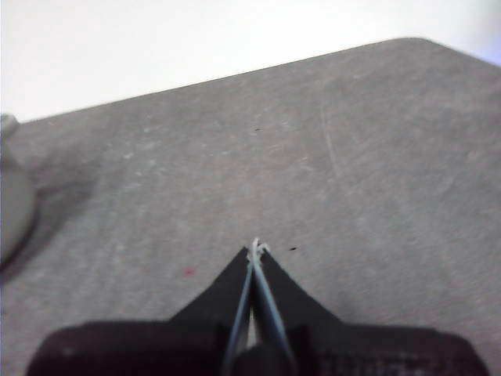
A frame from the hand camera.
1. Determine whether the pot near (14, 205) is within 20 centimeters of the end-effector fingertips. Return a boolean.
False
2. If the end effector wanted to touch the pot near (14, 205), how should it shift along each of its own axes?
Left 23.2 centimeters; down 6.8 centimeters; forward 19.6 centimeters
